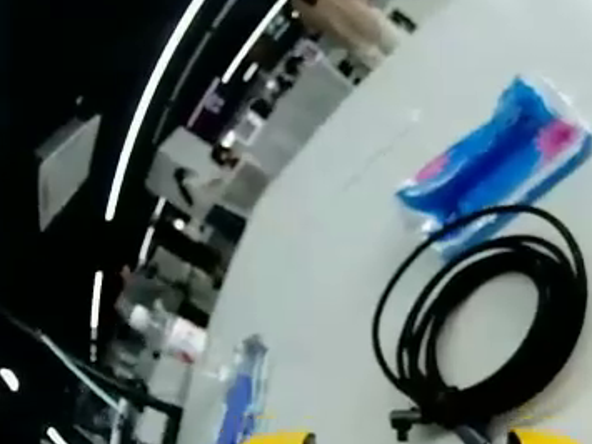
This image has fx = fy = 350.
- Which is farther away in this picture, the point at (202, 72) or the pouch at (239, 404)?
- the point at (202, 72)
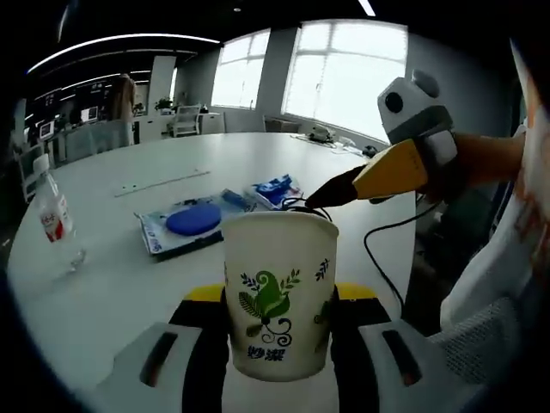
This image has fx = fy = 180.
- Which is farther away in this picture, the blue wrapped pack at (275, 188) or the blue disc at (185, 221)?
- the blue wrapped pack
